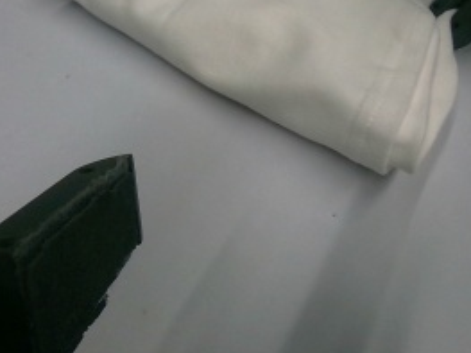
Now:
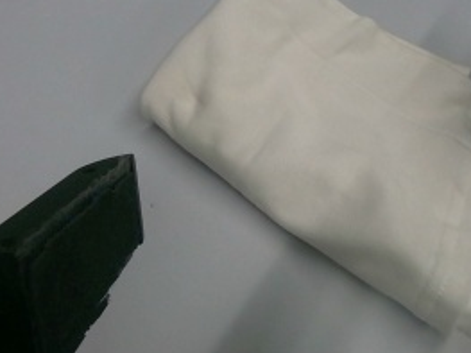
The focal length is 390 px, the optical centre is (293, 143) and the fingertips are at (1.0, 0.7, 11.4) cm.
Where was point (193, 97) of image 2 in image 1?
out of view
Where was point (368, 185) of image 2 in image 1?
[296, 34]
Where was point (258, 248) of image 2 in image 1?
[184, 111]
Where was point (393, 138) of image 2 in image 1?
out of view
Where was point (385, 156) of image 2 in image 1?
[318, 9]
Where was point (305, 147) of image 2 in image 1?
[228, 2]
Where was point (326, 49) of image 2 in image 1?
out of view
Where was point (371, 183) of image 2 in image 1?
[300, 32]
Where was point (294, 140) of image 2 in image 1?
out of view
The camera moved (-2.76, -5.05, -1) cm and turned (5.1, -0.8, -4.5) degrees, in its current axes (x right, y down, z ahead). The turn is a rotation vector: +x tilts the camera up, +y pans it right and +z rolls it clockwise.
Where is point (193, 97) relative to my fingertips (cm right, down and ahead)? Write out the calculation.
In image 1: out of view, so can't triangulate
Depth ≈ 19.1 cm
Right of the camera = (x - centre x) · depth / focal length = (193 - 293) · 19.1 / 390 = -4.9 cm
Down from the camera = (y - centre y) · depth / focal length = (97 - 143) · 19.1 / 390 = -2.3 cm
From the fingertips = (right, down, depth) - fingertips = (-4.9, -2.3, 19.1) - (1.0, 0.7, 11.4) = (-5.9, -3.0, 7.7) cm
Is that point where the fingertips would close? no
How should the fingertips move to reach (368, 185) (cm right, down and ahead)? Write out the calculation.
In image 1: (296, 34)
Lens distortion: small
Without the rotation = (296, 34) rotated by (-5.1, 0.8, 4.5) degrees = (308, 71)
Parallax in y = 71 - 185 = -114 px
Pixels from centre = 71 - 143 = -72 px
Depth = (focal length · move down - pixels from centre · move ahead) / parallax = (390 · (-5.05) - (-72) · (-1)) / (-114) = (-1969.5 - 72) / (-114) = -2041.5 / (-114) = 17.9 cm
Right of the camera = (x - centre x) · depth / focal length = (368 - 293) · 17.9 / 390 = 3.4 cm
Down from the camera = (y - centre y) · depth / focal length = (185 - 143) · 17.9 / 390 = 1.9 cm
From the fingertips = (right, down, depth) - fingertips = (3.4, 1.9, 17.9) - (1.0, 0.7, 11.4) = (2.4, 1.2, 6.5) cm
Is that point where the fingertips would close? no
